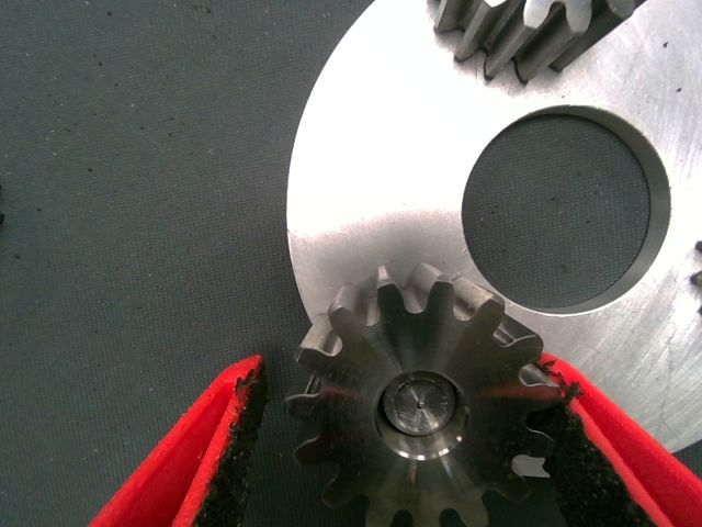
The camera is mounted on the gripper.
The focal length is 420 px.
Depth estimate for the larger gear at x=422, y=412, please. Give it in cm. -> 7.9 cm.
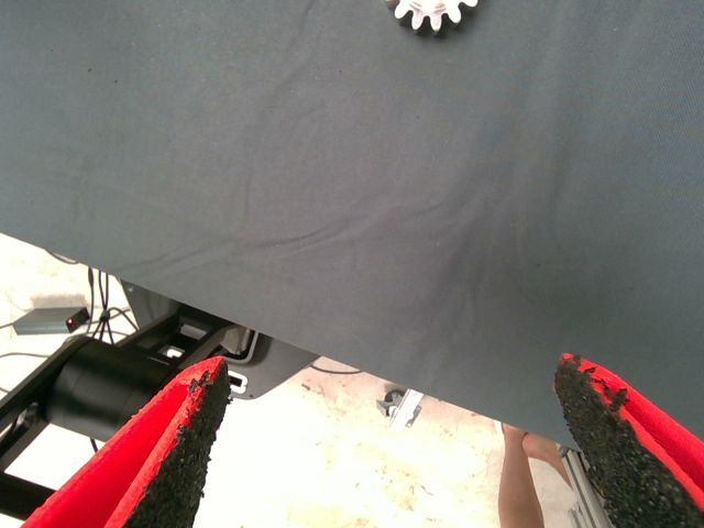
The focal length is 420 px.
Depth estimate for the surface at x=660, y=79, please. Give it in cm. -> 22.7 cm.
